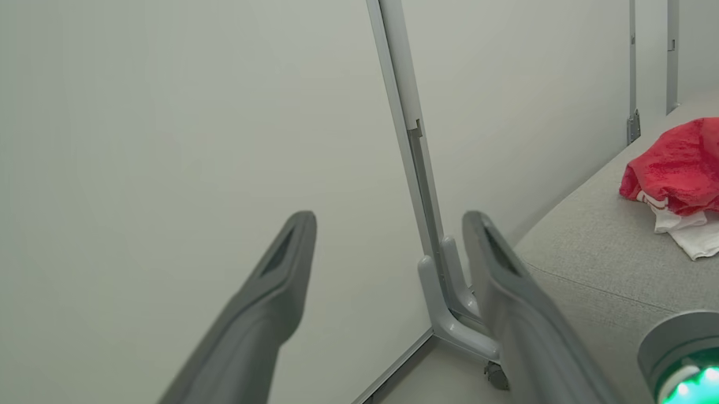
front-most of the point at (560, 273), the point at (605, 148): the point at (560, 273)
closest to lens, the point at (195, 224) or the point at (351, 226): the point at (195, 224)
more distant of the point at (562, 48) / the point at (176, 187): the point at (562, 48)
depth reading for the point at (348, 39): 59.5 cm
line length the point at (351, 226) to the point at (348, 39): 29.5 cm
